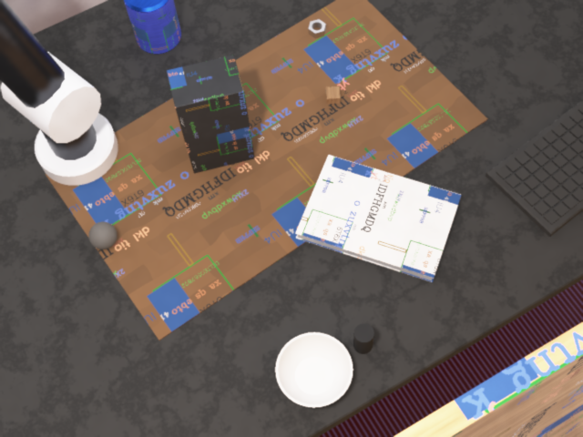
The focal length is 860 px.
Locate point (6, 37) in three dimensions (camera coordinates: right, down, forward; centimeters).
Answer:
(-33.3, -21.1, 101.0)

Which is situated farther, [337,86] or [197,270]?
[337,86]

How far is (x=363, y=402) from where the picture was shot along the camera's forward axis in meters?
1.130

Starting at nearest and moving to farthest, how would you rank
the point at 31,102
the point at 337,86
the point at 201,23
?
the point at 31,102, the point at 337,86, the point at 201,23

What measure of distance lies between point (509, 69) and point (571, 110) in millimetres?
121

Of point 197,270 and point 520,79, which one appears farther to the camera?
point 520,79

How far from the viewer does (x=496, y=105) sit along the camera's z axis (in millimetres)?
1333

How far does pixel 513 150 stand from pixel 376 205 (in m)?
0.232

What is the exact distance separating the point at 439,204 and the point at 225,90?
0.347 m

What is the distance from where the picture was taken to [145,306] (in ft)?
3.946

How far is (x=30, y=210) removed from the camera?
4.212ft

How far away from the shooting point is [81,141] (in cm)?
124.9

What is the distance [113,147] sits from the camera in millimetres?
1294

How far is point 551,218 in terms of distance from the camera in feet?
4.009

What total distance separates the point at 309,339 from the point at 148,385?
223mm

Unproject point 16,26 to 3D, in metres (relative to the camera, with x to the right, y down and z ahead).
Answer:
(-0.325, -0.227, 1.023)

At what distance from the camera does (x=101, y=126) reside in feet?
4.272
